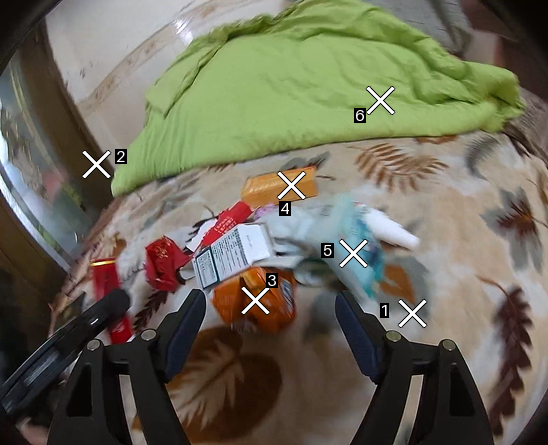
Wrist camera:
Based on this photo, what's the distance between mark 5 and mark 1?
0.073 m

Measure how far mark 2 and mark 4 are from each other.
1.083 m

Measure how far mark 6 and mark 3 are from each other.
0.447 m

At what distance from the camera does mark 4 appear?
0.258 m

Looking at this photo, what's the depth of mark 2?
0.751 m

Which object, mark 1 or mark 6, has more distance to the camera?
Mark 6

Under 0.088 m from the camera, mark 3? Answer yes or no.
No

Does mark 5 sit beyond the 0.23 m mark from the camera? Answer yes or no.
No

